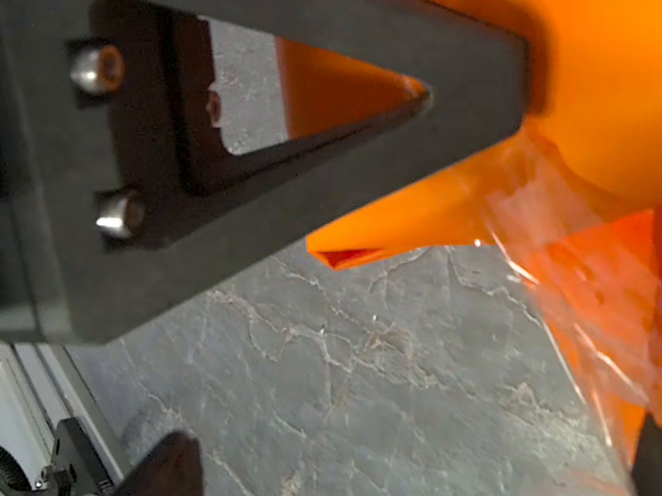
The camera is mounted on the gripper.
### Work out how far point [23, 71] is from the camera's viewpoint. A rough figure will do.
Close to 9 centimetres.

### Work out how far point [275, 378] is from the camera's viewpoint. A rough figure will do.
Close to 30 centimetres.

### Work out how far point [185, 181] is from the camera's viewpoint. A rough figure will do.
Close to 12 centimetres.

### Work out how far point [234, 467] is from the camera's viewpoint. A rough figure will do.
Close to 33 centimetres.

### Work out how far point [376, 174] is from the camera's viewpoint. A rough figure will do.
Close to 10 centimetres.

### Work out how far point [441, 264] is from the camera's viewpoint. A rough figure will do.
Close to 22 centimetres.

